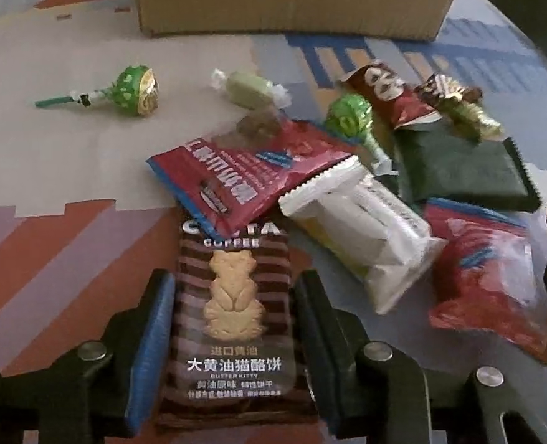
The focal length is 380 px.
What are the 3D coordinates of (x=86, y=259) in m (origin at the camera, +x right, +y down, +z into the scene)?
(-0.076, 0.017, 0.144)

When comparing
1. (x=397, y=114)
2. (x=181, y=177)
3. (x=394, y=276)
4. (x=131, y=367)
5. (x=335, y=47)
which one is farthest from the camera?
(x=335, y=47)

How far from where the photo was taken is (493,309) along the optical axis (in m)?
0.121

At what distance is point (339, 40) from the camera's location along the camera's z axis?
0.827 ft

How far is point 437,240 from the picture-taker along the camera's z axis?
14.2 centimetres

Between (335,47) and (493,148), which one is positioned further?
(335,47)

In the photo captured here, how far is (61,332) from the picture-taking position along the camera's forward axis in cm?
12.7

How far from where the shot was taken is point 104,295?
13.8cm

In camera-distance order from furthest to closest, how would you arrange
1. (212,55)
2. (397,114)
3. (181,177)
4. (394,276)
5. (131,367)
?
(212,55) → (397,114) → (181,177) → (394,276) → (131,367)

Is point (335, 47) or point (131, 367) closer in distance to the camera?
point (131, 367)

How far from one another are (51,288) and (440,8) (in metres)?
0.304

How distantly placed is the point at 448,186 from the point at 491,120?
0.260 feet

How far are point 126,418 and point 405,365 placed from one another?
59mm

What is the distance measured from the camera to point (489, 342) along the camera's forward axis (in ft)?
0.473

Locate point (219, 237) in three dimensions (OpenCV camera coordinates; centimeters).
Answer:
(-2.0, 0.6, 14.1)

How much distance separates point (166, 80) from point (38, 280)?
134 mm

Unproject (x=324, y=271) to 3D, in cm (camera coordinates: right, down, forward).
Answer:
(2.1, 2.0, 15.5)

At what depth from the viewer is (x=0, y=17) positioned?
0.792 ft

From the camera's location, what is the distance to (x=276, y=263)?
13.4 cm

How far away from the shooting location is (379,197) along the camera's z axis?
14.8 cm

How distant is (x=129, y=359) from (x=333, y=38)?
0.251m

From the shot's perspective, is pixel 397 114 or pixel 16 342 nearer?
pixel 16 342

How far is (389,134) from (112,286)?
15.2cm
